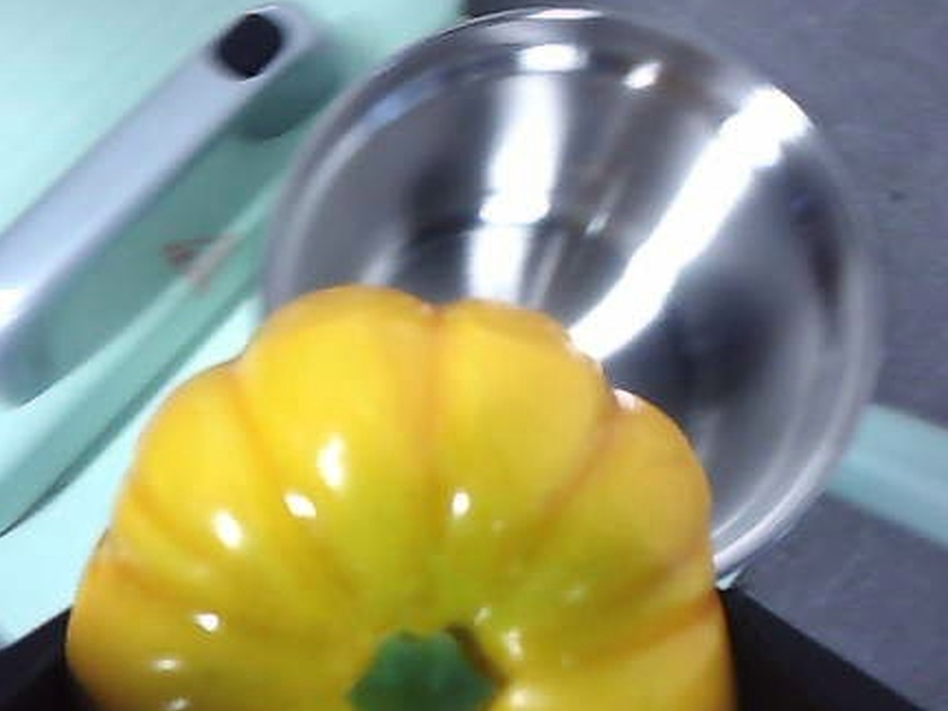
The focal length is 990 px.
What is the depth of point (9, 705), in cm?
9.5
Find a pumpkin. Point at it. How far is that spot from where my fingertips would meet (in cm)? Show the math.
Where the fingertips would meet: pixel (411, 631), depth ~ 12.3 cm
Pumpkin: pixel (398, 615), depth ~ 10.6 cm
Forward = object depth - fingertip depth = 10.6 - 12.3 = -1.7 cm
Right of the fingertips ~ -0.2 cm
Down from the fingertips ~ -0.6 cm
Distance = sqrt(forward**2 + right**2 + down**2) = sqrt((-1.7)**2 + (-0.2)**2 + (-0.6)**2) = 1.8 cm
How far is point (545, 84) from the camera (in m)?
0.267
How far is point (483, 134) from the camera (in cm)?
27.8
